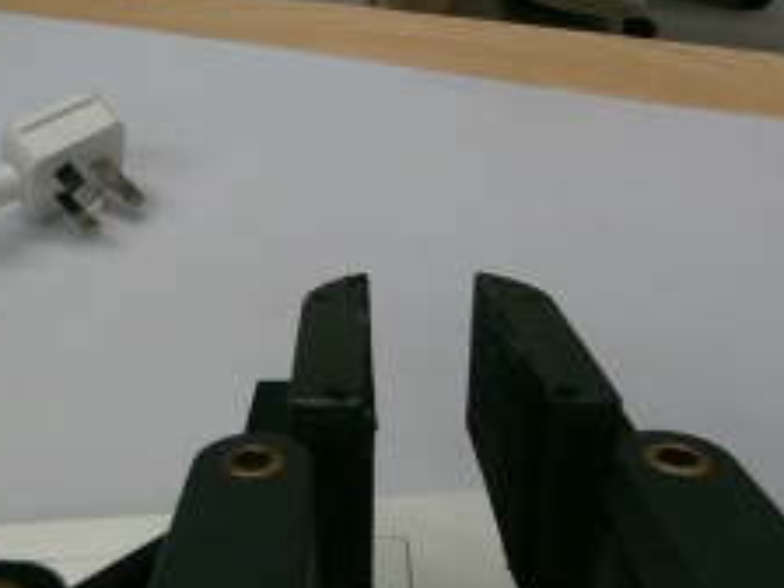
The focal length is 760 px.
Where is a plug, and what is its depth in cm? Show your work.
Position in the image: (64, 141)
Opposite edges: (47, 106), (100, 228)
Apparent size = √((100 - 47)² + (228 - 106)²) = 133 px
Real size ≈ 4.2 cm
Depth = focal length · real size / apparent size = 760 · 4.2 / 133 = 24.0 cm
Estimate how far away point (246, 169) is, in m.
0.27
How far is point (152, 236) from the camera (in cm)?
24.3
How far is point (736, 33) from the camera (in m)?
1.59
